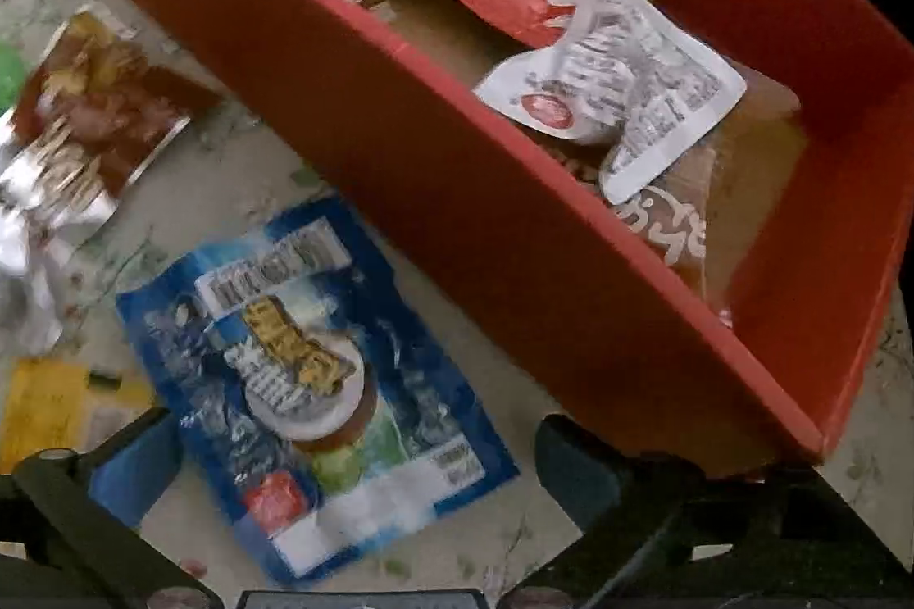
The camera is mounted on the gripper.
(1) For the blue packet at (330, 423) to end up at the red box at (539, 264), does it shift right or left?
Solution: right
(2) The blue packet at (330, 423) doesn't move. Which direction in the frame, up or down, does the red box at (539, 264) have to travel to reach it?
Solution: down
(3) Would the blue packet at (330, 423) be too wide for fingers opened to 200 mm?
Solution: No
